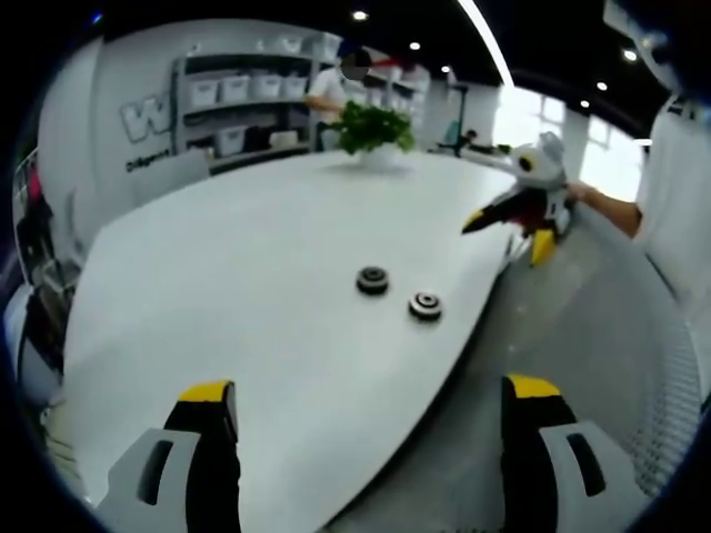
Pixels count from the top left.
The range from the camera to the spot at column 210, row 114 is 1677 millimeters.
Along the camera's viewing axis, the spot at column 341, row 327 is 262 millimeters out.
Of the spot at column 181, row 150 and the spot at column 228, row 330, the one in front from the camera's view is the spot at column 228, row 330.
Straight-line distance, the spot at column 210, row 114 to the spot at column 181, row 150: 483 millimeters.
The distance between the lens and the spot at column 288, row 331 is 252 millimeters.
